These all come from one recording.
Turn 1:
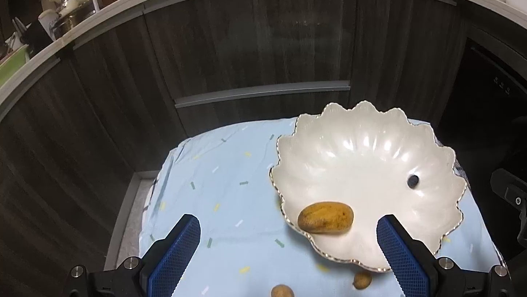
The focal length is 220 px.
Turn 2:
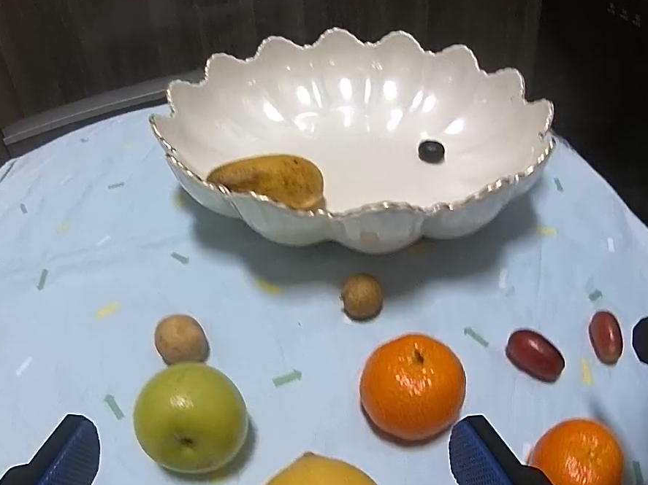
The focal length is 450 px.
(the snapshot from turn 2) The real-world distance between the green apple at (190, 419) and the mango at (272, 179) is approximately 15.0 cm.
